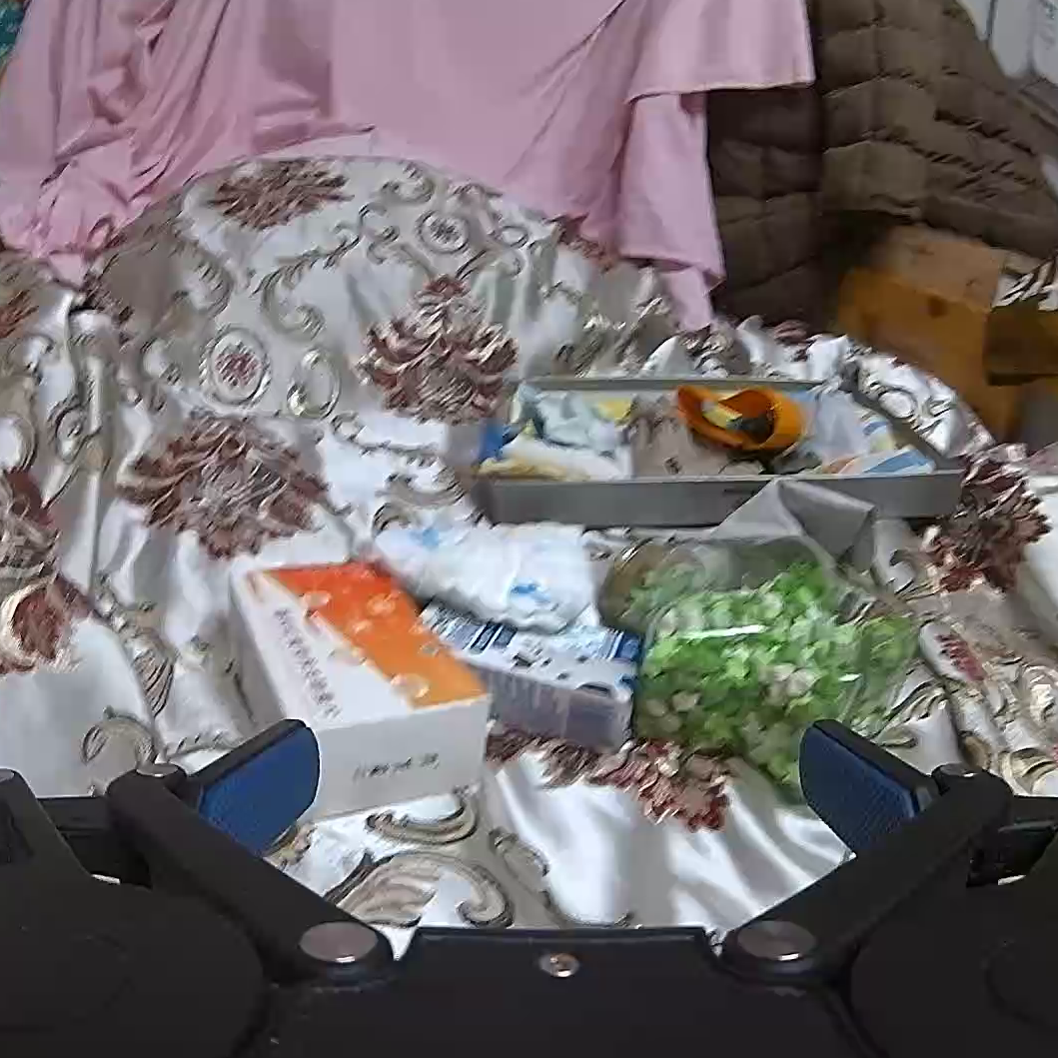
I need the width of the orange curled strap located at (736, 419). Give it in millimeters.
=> About 47 millimeters.
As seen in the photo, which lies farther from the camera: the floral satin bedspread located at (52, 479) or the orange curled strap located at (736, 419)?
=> The orange curled strap is the more distant one.
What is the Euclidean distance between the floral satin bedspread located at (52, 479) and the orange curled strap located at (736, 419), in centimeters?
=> The distance is about 47 centimeters.
